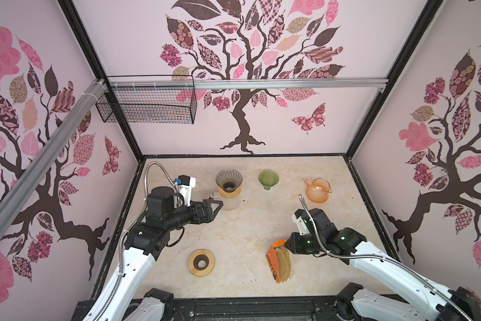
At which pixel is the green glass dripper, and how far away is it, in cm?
(268, 178), 107.5 cm
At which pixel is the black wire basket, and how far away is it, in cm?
(173, 99), 96.2 cm
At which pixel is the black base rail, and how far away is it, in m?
(218, 313), 0.762 m
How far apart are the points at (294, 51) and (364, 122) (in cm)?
52.9
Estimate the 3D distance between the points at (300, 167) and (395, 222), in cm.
48.5
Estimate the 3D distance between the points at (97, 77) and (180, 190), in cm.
62.1
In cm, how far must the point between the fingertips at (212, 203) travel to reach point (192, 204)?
10.9
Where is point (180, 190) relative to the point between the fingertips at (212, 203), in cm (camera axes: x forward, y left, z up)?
-8.6, 8.4, 4.9
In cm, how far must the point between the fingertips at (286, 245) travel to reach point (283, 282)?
14.3
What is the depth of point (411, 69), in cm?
86.2
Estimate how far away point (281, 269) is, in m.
0.806
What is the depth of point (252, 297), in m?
0.793
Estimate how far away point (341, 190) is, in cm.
109.3
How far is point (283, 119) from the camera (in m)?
1.115
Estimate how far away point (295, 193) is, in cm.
108.3
